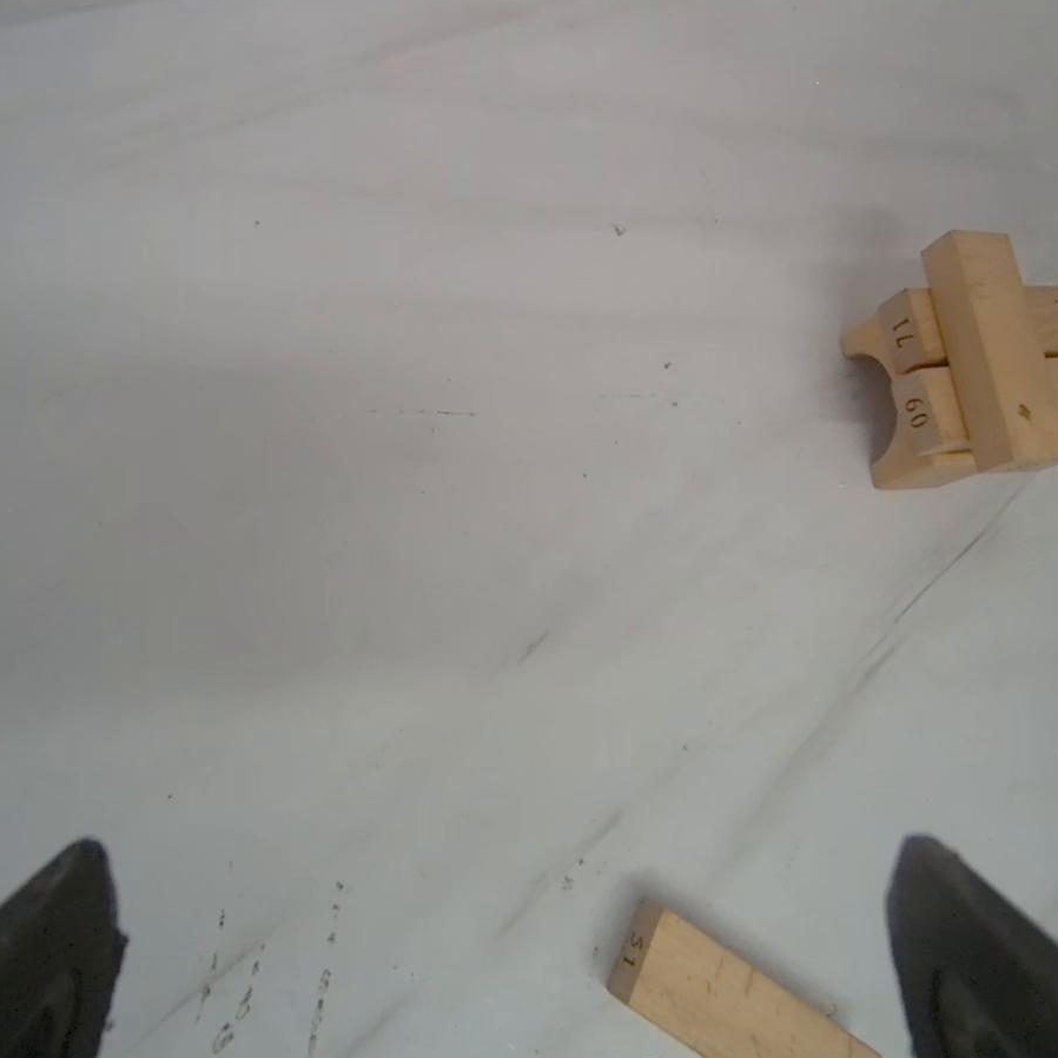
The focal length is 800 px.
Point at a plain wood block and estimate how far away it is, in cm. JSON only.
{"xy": [977, 286], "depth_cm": 25.7}
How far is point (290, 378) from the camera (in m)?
0.248
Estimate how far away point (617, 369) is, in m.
0.282
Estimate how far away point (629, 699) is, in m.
0.247
